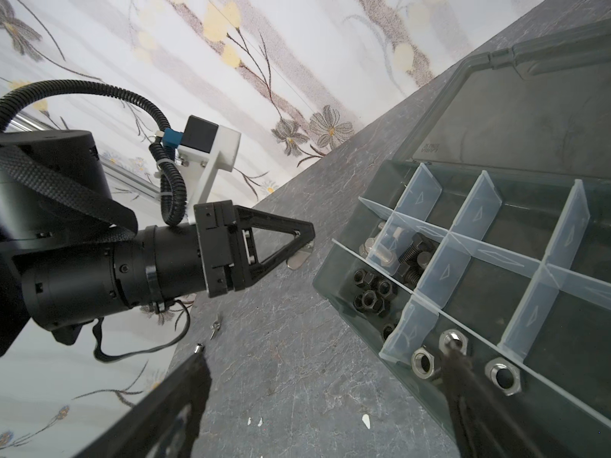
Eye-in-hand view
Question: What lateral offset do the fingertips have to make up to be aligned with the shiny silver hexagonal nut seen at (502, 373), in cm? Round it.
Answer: Right: 14cm

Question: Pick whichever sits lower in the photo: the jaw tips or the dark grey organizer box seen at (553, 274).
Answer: The jaw tips

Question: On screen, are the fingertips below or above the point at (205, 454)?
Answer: Above

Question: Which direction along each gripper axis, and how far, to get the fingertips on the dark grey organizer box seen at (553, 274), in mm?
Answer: Right: 161mm, down: 25mm, forward: 82mm

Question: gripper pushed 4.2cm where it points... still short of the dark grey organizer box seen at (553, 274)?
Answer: Yes

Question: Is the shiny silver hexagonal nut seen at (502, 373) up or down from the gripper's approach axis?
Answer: Down

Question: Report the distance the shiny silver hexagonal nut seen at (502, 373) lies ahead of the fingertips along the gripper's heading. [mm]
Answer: 68mm

